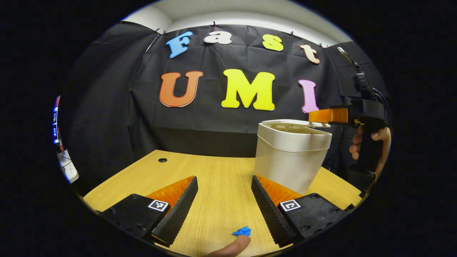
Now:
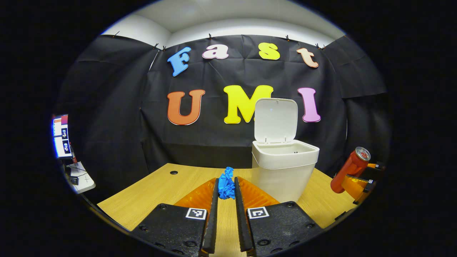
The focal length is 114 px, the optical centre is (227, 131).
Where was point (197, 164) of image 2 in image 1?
[189, 151]
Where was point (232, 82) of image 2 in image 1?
[233, 67]
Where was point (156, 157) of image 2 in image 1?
[143, 143]
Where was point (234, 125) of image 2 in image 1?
[232, 110]
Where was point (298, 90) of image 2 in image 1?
[299, 81]
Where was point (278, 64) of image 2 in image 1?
[281, 55]
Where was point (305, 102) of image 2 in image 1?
[305, 93]
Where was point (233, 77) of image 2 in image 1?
[235, 61]
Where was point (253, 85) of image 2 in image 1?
[254, 71]
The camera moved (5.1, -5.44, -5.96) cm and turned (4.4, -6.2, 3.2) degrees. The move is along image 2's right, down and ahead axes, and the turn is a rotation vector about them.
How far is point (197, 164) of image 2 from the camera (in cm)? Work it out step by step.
In image 1: (189, 151)
Lens distortion: too large to triangulate
Depth by eye ≈ 77.7 cm
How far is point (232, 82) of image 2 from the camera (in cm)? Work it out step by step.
In image 1: (233, 67)
Lens distortion: too large to triangulate
Depth by eye ≈ 75.6 cm
